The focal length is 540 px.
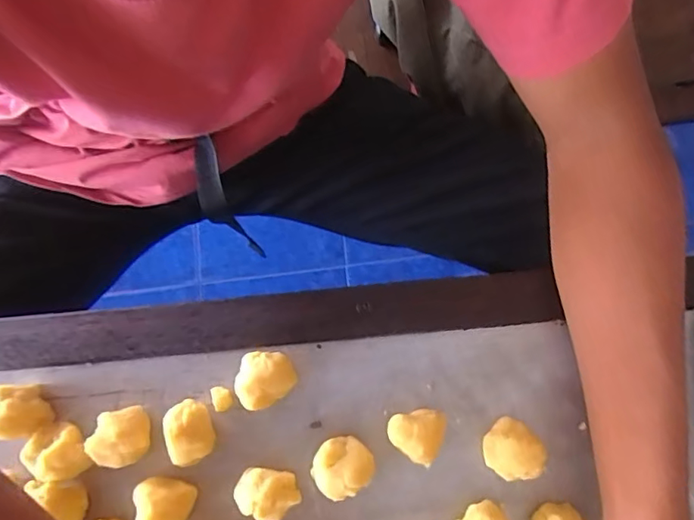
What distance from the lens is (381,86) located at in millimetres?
602

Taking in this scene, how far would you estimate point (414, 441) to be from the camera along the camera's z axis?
1.044 ft

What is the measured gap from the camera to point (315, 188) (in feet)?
1.838

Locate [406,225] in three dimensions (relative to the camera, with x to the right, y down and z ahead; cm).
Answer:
(6.1, -3.5, 54.4)

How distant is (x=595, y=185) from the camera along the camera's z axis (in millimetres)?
306

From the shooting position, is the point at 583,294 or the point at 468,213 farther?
the point at 468,213

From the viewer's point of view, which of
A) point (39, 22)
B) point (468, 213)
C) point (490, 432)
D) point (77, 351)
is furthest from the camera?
point (468, 213)

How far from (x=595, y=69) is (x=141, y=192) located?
38.9 centimetres

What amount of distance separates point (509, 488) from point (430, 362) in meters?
0.094

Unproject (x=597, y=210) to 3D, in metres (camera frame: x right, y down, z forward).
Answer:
(0.146, -0.029, 0.303)

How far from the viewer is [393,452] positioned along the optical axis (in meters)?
0.348

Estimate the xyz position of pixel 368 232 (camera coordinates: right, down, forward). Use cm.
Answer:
(2.3, -2.8, 54.9)

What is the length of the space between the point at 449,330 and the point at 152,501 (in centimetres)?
20.8

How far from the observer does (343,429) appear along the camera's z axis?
35.6 cm

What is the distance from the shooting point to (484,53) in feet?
1.797

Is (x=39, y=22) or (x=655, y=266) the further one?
(x=655, y=266)

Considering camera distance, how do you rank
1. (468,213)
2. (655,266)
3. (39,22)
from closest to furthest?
(39,22), (655,266), (468,213)

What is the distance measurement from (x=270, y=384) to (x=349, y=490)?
0.080 meters

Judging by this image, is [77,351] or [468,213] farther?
[468,213]

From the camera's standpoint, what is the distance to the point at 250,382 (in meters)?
0.341

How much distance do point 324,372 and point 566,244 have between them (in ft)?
0.586

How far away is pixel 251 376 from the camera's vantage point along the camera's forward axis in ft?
1.122

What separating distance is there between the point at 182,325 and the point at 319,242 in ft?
2.465
